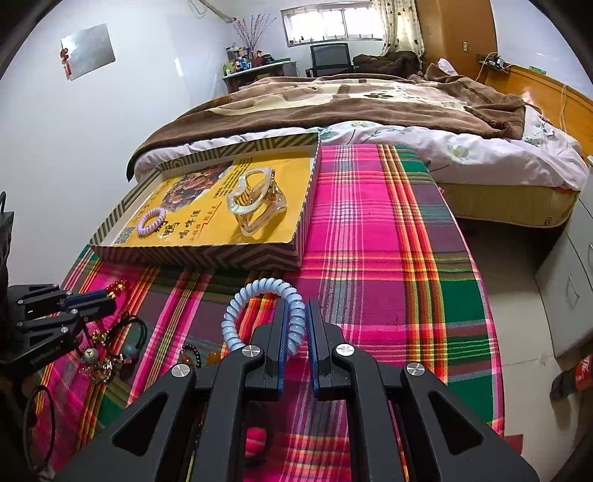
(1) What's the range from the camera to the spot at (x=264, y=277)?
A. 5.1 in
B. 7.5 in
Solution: B
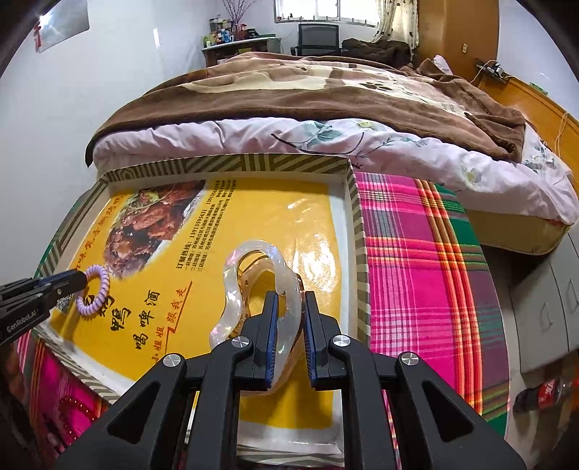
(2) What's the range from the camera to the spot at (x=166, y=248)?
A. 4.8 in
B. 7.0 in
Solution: B
